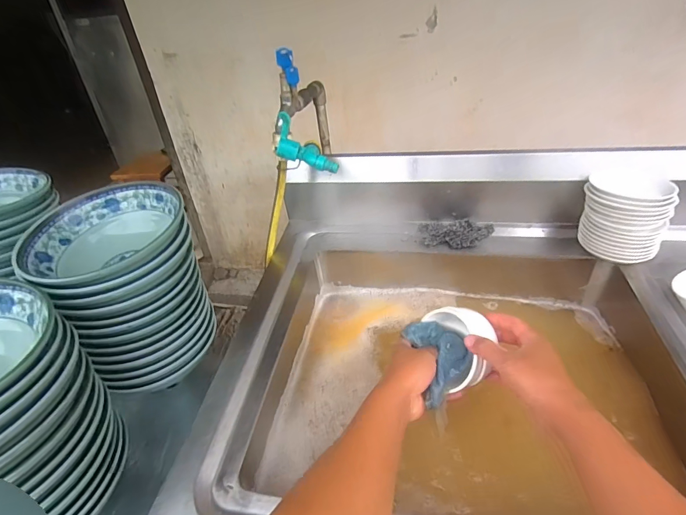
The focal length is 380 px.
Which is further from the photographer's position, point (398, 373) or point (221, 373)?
point (221, 373)

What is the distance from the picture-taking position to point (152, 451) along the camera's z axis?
0.503 meters

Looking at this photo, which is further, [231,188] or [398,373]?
[231,188]

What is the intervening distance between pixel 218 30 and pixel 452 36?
0.742 meters

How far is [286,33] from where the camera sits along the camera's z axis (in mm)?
1219

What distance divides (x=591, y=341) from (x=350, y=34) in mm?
1092

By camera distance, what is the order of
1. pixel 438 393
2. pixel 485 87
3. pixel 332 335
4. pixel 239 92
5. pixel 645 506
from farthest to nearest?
pixel 239 92 → pixel 485 87 → pixel 332 335 → pixel 438 393 → pixel 645 506

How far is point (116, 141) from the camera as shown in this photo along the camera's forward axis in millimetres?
2457

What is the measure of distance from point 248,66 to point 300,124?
36.2cm

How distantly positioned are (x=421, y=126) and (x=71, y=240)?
107.9cm

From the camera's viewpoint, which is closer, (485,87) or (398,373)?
(398,373)

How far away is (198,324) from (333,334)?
0.761 feet

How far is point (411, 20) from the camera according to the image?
1110mm

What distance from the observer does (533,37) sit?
3.446ft

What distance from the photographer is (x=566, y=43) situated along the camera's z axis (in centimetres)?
103.8

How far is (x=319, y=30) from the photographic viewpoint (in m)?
1.206

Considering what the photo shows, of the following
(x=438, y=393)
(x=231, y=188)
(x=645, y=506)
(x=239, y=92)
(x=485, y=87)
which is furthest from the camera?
(x=231, y=188)

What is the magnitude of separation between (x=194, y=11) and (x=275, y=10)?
0.843ft

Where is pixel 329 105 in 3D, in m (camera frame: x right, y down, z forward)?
(-0.046, -0.527, 1.314)

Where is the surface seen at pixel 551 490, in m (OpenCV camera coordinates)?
(0.232, 0.259, 0.421)

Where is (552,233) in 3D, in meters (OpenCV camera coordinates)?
(0.365, -0.041, 0.660)

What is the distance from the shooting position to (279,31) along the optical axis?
122.0 centimetres

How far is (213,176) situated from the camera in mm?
1486
